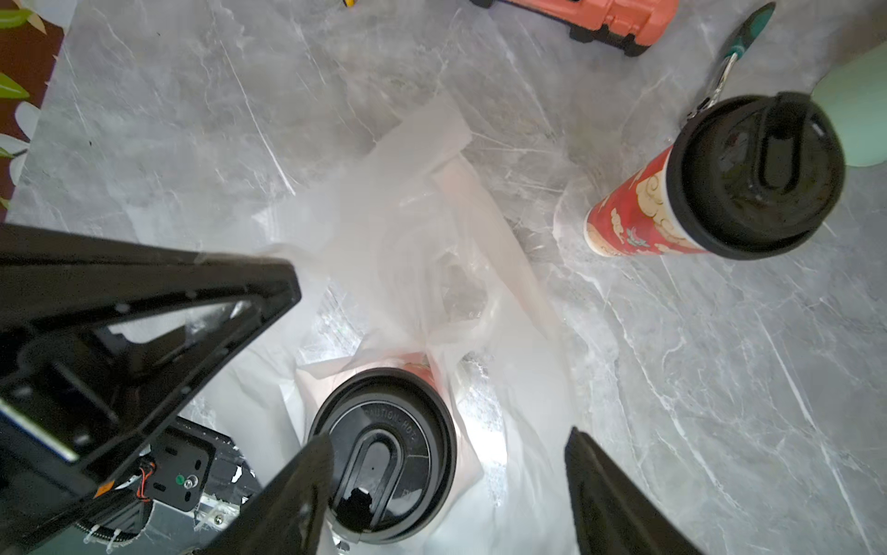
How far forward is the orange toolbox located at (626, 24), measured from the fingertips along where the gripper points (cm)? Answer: 32.4
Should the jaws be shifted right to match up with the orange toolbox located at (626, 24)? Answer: Yes
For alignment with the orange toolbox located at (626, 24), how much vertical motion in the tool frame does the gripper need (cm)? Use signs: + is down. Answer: -16.1
